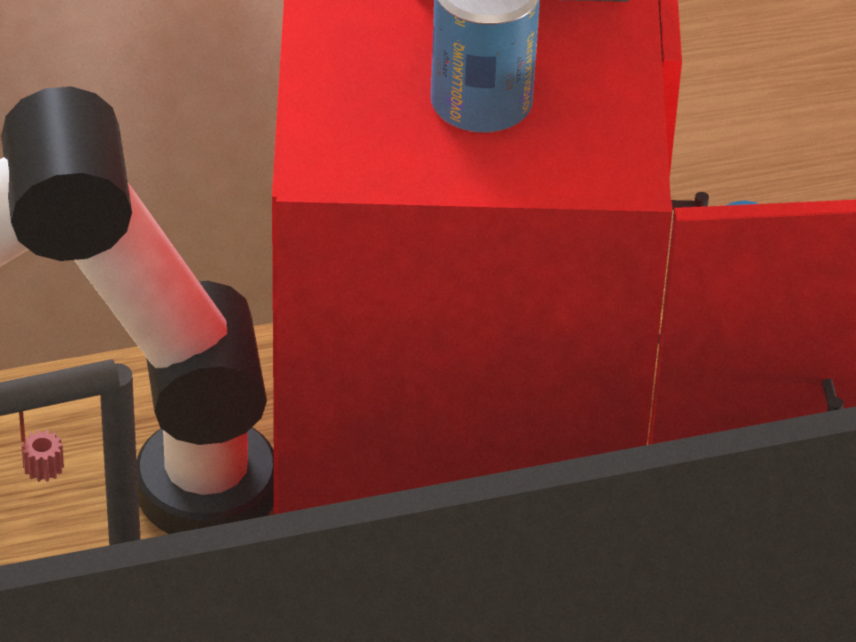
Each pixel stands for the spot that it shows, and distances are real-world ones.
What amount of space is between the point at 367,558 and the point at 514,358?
35.5cm

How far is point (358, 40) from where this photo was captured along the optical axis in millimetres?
2461

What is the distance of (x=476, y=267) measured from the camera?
237.9cm

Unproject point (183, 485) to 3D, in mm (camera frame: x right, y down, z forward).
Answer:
(-202, 136, 2754)

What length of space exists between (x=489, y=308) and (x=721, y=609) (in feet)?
0.962

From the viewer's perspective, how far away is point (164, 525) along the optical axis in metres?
2.760

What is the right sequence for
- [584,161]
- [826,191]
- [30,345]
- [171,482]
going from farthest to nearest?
[826,191] → [30,345] → [171,482] → [584,161]

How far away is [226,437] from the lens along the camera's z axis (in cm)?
268.8

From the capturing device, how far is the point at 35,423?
9.363 ft

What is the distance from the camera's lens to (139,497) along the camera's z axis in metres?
2.776

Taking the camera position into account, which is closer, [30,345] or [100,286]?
[100,286]

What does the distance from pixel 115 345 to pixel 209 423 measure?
0.771 metres

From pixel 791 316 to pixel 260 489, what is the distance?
21.62 inches

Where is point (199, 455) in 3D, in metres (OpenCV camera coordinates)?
(-0.187, 0.110, 2.721)

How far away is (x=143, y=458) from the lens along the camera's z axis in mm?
2781

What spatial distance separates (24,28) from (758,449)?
3.836 feet

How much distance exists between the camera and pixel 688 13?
428.1cm

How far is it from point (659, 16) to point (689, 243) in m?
0.223

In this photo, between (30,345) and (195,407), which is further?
(30,345)

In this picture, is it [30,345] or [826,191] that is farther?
[826,191]

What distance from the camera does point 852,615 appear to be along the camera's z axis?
7.591 feet

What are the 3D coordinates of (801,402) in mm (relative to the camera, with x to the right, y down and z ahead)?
(278, 61, 2480)

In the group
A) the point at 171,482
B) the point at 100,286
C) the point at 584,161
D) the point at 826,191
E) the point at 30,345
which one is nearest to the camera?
the point at 584,161
